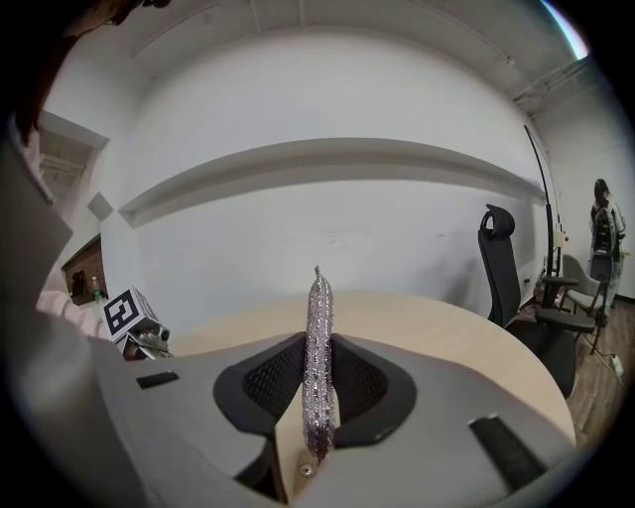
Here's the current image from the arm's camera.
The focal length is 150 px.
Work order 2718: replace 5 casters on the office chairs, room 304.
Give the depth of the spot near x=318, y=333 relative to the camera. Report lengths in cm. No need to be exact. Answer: 10 cm
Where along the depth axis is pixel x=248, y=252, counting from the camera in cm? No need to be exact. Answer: 75 cm
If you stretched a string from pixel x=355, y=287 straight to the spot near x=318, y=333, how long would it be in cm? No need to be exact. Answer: 72 cm
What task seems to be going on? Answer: The gripper seems to be holding up a sparkly, silvery item above a round table.
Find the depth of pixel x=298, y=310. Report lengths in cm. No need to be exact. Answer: 57 cm
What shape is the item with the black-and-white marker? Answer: It is shaped like a cube.
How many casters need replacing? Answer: The work order says 5 casters need replacing.
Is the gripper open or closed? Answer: Closed on an object.
